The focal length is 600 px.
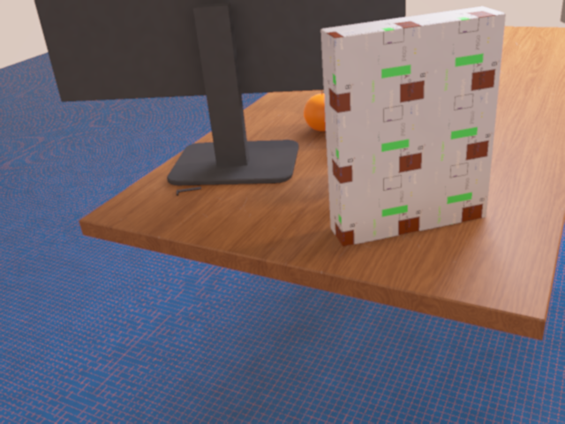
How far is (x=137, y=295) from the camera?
7.239 ft

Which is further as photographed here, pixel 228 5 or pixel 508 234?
pixel 228 5

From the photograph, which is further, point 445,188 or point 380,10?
point 380,10

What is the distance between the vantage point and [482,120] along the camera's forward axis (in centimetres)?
77.0

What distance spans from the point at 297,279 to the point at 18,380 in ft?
4.718

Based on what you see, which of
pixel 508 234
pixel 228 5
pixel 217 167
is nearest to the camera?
pixel 508 234

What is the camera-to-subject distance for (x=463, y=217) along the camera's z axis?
0.835 metres

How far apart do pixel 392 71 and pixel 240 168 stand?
397mm

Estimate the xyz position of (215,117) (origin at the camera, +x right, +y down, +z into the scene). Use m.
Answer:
(-0.113, -0.159, 1.007)

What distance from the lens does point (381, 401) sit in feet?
5.474

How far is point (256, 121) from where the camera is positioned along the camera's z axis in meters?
1.264

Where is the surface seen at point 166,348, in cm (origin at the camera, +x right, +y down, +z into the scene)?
(-37.8, 44.4, 193.7)

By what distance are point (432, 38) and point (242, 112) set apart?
39.5 cm

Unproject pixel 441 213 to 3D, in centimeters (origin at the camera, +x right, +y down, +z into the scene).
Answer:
(22.0, 0.2, 82.3)

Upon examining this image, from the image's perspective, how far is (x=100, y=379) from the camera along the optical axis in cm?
183.7

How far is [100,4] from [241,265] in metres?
0.493

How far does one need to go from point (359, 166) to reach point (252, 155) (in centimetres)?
35.9

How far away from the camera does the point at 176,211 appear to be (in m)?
0.938

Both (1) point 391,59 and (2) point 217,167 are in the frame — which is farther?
(2) point 217,167

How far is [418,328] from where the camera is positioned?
1.922 meters

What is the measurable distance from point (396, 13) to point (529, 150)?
338mm

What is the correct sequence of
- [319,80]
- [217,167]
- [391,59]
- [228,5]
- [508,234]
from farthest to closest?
[217,167] > [319,80] > [228,5] > [508,234] > [391,59]

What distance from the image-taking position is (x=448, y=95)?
0.742 meters
